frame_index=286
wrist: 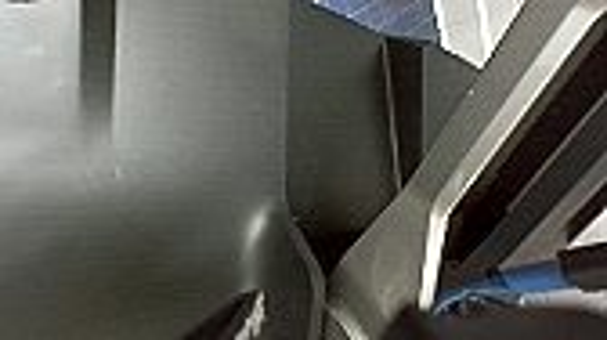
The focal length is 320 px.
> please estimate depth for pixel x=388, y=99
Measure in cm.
39.6
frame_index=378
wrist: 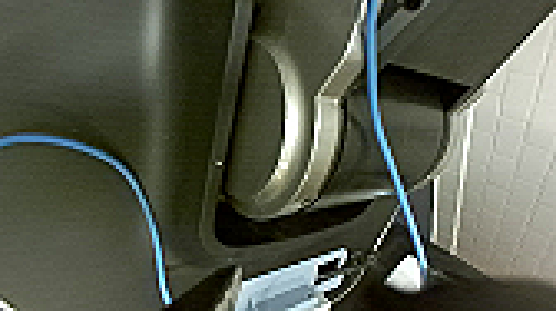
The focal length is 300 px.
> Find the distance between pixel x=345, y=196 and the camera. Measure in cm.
18.9
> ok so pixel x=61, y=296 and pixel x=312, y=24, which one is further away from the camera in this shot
pixel x=61, y=296
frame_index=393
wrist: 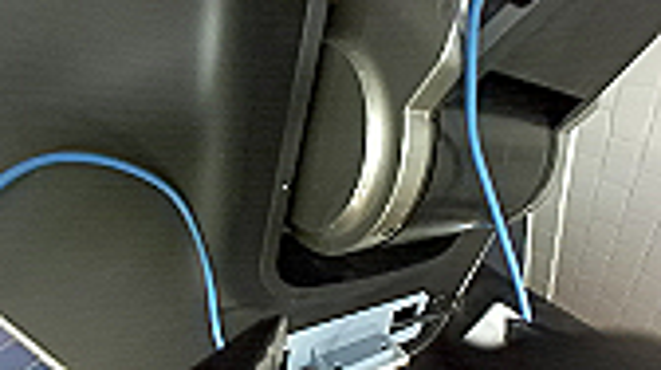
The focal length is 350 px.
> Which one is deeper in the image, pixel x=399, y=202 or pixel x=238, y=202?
pixel x=238, y=202
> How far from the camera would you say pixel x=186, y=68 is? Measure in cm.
17.1
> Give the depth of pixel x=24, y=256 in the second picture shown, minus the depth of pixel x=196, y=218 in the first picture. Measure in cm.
-5.2
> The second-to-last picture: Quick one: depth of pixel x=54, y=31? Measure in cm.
14.6
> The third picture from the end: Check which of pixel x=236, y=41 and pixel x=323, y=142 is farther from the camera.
pixel x=323, y=142
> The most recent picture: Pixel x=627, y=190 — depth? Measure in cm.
101.5
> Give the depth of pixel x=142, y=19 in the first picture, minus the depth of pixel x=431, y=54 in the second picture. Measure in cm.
3.3
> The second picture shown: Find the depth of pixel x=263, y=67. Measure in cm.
16.1
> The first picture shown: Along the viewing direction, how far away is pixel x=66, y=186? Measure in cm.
16.8
